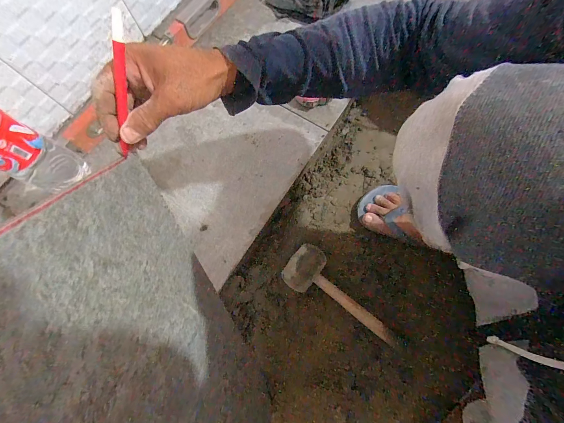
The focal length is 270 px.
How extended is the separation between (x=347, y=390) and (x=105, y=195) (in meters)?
0.543

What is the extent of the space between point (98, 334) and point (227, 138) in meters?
0.464

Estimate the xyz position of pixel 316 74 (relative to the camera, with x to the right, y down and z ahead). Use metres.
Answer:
(0.041, -0.161, 0.321)

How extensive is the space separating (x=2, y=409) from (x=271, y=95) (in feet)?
1.101

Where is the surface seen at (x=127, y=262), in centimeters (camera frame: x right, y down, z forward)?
(-14.3, 4.7, 25.3)

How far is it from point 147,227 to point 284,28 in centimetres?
62.9

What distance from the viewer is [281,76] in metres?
0.316

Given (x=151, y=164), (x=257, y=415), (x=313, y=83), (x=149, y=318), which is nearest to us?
(x=149, y=318)

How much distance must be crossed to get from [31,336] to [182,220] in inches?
15.60

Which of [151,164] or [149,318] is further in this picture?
[151,164]

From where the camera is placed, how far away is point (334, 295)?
537 mm

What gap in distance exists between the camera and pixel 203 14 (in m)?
0.651

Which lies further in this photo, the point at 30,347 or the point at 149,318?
the point at 149,318

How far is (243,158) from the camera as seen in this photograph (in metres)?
0.576

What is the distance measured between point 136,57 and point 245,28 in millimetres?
532

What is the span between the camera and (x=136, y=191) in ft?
0.972

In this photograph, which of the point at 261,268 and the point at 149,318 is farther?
the point at 261,268

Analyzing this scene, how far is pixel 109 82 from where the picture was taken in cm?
25.1

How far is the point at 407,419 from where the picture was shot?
1.643 ft

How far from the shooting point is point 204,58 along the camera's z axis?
10.91 inches

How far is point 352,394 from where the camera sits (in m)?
0.531

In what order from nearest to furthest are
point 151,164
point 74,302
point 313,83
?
point 74,302, point 313,83, point 151,164

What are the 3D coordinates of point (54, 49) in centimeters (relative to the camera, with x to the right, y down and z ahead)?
(-44.8, -32.0, 53.8)
